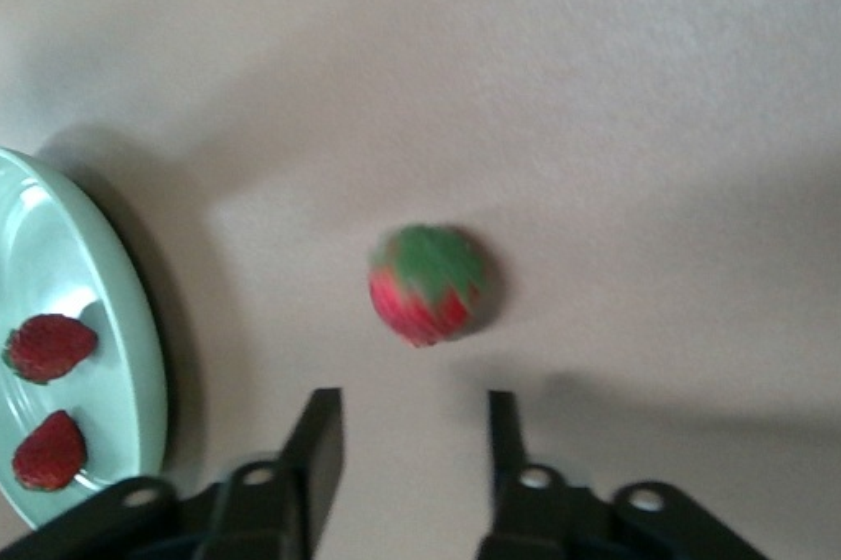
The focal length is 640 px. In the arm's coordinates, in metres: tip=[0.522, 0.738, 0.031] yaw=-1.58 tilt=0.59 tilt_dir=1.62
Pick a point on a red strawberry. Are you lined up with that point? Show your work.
Red strawberry: at (50, 457)
Where the gripper would land: (473, 387)
Offset right in the image ≈ -0.219 m
Offset up in the image ≈ -0.080 m
Image right, in the arm's axes = (cos(yaw), sin(yaw)) = (cos(-1.58), sin(-1.58)) = (-0.009, -1.000)
Image up, in the arm's axes = (-sin(yaw), cos(yaw)) = (1.000, -0.009)
Move = offset right × image right + offset up × image up = -0.219 × (-0.009, -1.000) + (-0.080) × (1.000, -0.009) = (-0.078, 0.220) m
Target = tip + move = (0.522, 0.738) + (-0.078, 0.220) = (0.444, 0.958) m
Distance to move = √((-0.078)² + 0.220²) = 0.233 m
Lined up (within 0.02 m)? 0.233 ≥ 0.02, so no
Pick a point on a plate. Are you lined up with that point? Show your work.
Plate: at (23, 247)
Where the gripper would land: (473, 387)
Offset right in the image ≈ -0.265 m
Offset up in the image ≈ 0.013 m
Image right, in the arm's axes = (cos(yaw), sin(yaw)) = (cos(-1.58), sin(-1.58)) = (-0.009, -1.000)
Image up, in the arm's axes = (-sin(yaw), cos(yaw)) = (1.000, -0.009)
Move = offset right × image right + offset up × image up = -0.265 × (-0.009, -1.000) + 0.013 × (1.000, -0.009) = (0.015, 0.265) m
Target = tip + move = (0.522, 0.738) + (0.015, 0.265) = (0.537, 1.003) m
Distance to move = √(0.015² + 0.265²) = 0.265 m
Lined up (within 0.02 m)? 0.265 ≥ 0.02, so no
